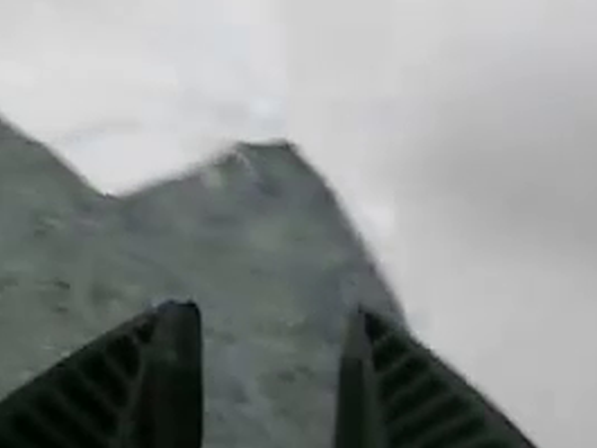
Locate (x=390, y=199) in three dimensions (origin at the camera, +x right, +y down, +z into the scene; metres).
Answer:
(0.017, -0.005, 0.191)

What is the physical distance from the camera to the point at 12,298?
210mm

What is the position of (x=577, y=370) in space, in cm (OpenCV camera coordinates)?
(5.7, 3.0, 21.1)

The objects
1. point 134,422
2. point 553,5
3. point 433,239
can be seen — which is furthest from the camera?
point 433,239

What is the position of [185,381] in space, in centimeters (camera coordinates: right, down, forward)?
(-1.4, 1.9, 12.4)

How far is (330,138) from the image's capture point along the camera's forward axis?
0.184m

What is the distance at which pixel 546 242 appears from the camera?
7.65 inches

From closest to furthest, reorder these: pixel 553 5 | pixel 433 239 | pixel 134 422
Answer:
1. pixel 134 422
2. pixel 553 5
3. pixel 433 239

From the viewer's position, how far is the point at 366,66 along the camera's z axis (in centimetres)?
17.6

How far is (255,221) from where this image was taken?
0.196m

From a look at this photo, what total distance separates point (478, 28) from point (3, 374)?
127 millimetres

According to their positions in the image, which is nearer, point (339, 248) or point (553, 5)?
point (553, 5)

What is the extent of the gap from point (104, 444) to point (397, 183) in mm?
97

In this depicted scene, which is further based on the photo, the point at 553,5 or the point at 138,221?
the point at 138,221

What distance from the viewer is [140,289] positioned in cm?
20.7

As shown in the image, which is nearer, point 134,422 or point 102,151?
point 134,422

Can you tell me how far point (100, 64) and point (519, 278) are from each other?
9.0 centimetres

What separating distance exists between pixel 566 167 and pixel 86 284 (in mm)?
97

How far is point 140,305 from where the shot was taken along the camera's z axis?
20.9cm

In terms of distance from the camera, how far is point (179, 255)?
0.201 metres

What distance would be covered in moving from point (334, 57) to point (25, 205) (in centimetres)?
6.8

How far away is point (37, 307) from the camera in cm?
21.1

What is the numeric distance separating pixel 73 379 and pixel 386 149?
87 millimetres
